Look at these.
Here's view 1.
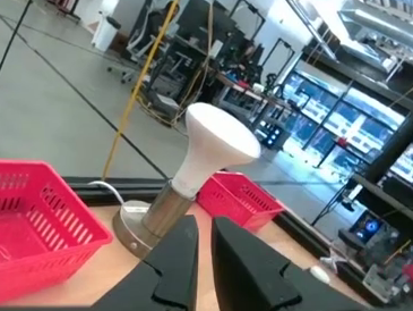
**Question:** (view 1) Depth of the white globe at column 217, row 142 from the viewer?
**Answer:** 0.37 m

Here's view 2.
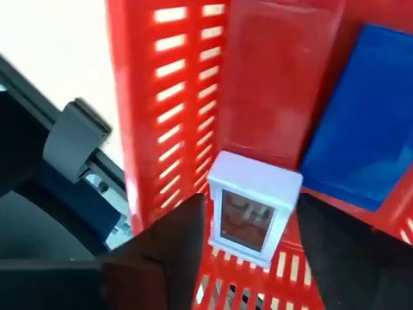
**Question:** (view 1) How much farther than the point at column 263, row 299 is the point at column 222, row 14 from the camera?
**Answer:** 4.88 m

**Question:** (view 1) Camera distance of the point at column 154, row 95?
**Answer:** 4.77 m

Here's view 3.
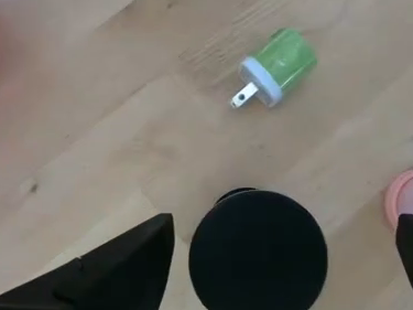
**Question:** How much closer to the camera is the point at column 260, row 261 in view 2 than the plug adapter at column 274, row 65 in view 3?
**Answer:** 0.05 m

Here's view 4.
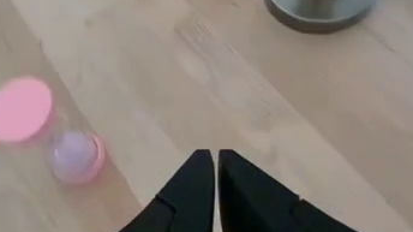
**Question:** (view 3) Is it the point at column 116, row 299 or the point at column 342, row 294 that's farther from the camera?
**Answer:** the point at column 342, row 294

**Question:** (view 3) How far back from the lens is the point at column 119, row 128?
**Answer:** 0.22 m

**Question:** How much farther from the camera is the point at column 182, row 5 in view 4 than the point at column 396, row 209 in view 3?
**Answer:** 0.17 m

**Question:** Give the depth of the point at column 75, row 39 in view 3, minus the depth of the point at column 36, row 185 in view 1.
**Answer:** -0.11 m

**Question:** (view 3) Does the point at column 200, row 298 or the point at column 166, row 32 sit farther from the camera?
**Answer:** the point at column 166, row 32

